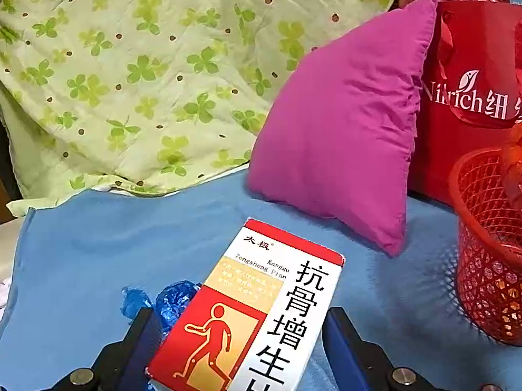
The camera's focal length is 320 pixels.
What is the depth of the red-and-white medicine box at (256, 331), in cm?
11.0
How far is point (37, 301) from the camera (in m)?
0.537
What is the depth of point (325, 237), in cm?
47.1
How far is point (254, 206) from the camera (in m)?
0.605
